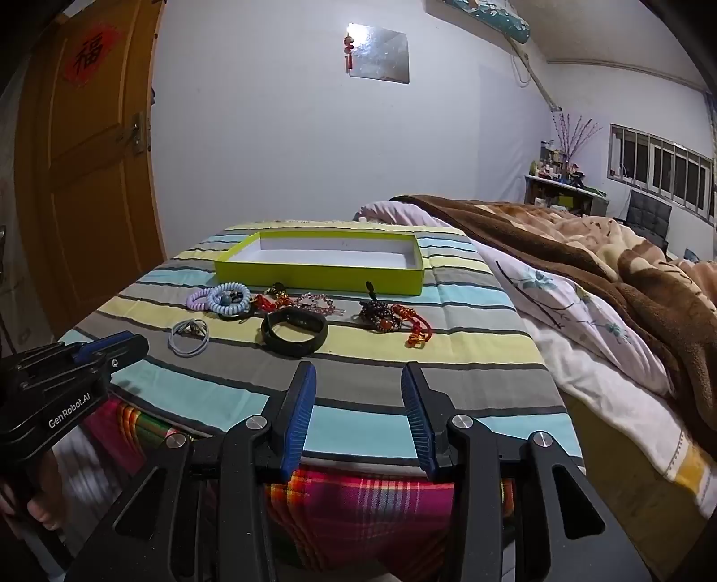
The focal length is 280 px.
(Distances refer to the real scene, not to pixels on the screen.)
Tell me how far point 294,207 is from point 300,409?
4.948 feet

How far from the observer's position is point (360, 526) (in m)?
0.120

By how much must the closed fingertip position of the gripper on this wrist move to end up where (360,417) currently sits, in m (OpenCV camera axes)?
(0.002, 0.043, 0.047)

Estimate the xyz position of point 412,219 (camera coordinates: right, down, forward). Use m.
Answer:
(0.163, -0.238, 0.770)

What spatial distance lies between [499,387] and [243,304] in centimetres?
27.3

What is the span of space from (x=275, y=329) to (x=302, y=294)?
7.6cm

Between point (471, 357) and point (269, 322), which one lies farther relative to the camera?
point (269, 322)

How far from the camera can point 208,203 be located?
125.8 centimetres

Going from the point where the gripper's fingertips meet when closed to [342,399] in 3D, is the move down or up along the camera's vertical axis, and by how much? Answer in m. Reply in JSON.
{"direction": "down", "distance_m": 0.035}

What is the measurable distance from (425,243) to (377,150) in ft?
4.037

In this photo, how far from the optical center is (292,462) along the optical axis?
0.234 ft

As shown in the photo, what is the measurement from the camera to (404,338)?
0.259m

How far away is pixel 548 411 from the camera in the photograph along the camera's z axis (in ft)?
0.541

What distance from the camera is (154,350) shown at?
8.88 inches

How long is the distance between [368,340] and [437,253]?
0.839ft

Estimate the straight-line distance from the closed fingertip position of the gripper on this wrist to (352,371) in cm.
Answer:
9.2

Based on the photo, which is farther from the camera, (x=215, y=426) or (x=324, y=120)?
(x=324, y=120)

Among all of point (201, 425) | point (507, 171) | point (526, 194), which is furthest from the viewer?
point (526, 194)

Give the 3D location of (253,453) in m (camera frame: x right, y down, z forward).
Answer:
(-0.029, 0.043, 0.064)

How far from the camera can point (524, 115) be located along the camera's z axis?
166.7 cm

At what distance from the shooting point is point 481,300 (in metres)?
0.316

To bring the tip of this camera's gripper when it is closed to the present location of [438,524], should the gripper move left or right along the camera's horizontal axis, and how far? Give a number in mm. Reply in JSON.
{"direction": "right", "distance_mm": 47}

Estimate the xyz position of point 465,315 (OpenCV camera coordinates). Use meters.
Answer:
(0.120, 0.016, 0.287)

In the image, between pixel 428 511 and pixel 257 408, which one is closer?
pixel 428 511

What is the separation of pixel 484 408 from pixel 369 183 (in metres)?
1.566

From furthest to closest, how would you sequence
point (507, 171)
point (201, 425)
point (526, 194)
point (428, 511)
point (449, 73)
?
1. point (526, 194)
2. point (507, 171)
3. point (449, 73)
4. point (201, 425)
5. point (428, 511)

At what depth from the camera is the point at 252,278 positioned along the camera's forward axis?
346 millimetres
